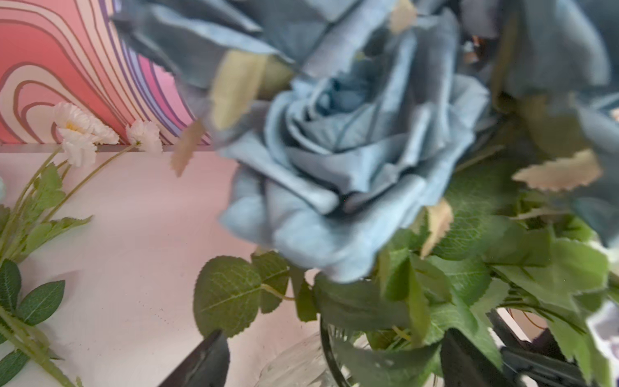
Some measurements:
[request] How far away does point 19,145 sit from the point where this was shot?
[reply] 0.451 metres
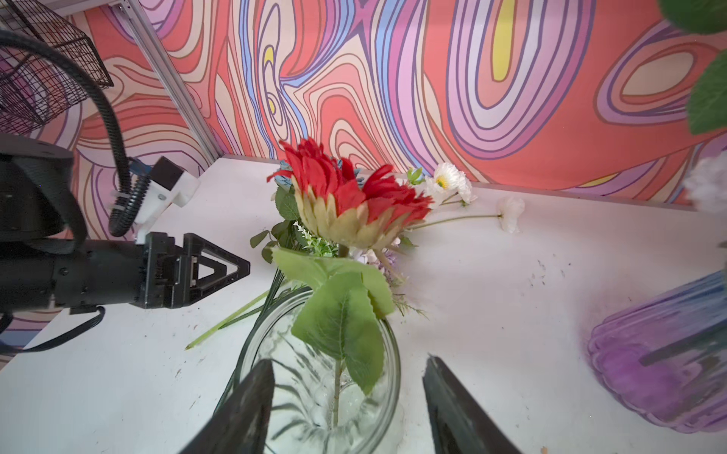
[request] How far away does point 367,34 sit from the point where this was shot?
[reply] 0.448 metres
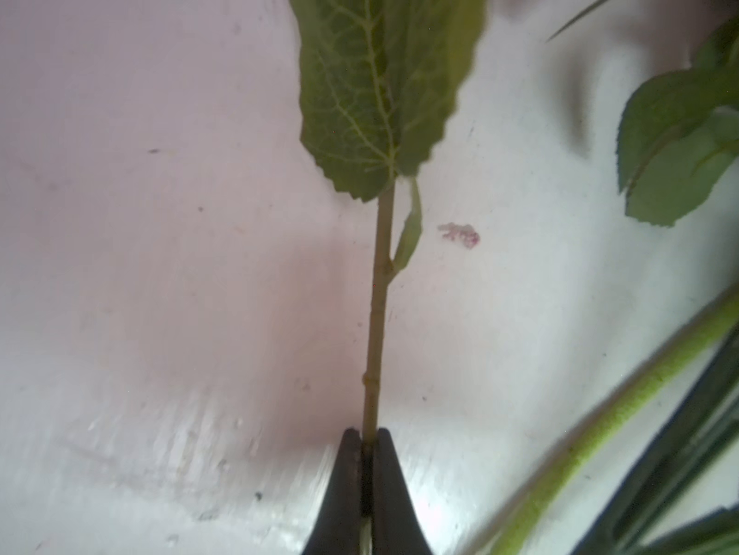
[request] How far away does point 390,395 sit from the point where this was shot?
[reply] 0.104 metres
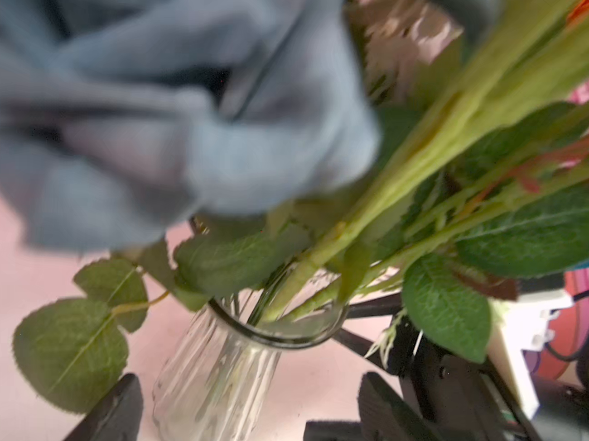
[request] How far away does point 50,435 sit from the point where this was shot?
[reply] 0.233 metres
